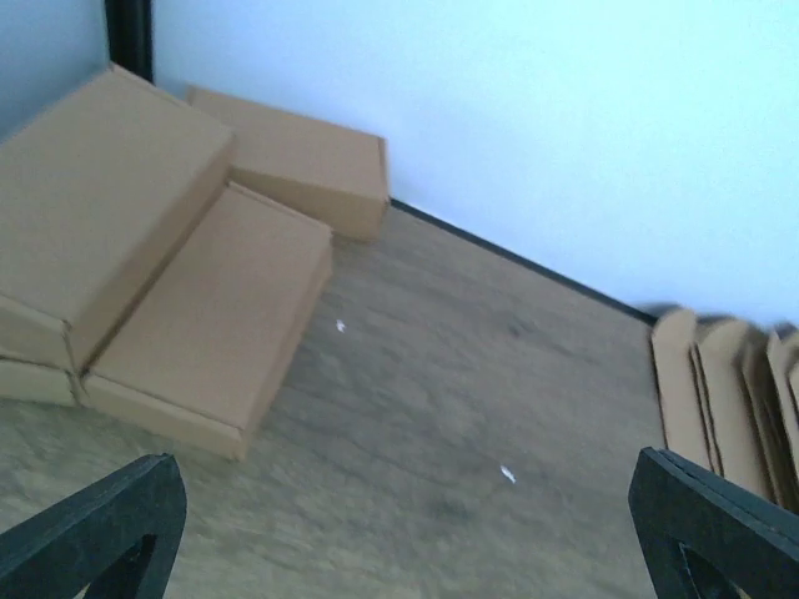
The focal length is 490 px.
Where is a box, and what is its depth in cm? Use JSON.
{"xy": [195, 365], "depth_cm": 29.3}
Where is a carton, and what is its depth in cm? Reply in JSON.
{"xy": [112, 175], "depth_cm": 28.2}
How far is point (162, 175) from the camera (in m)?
0.296
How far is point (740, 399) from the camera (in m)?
0.538
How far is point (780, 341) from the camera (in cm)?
56.8
